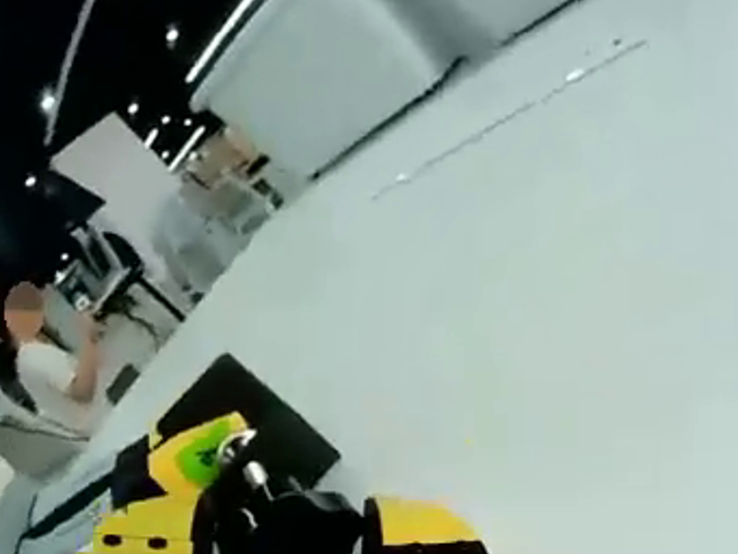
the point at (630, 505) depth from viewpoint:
8 cm
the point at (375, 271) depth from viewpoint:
30 cm
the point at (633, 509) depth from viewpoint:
8 cm
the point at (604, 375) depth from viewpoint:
12 cm
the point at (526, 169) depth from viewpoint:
25 cm
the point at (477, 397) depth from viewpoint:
15 cm
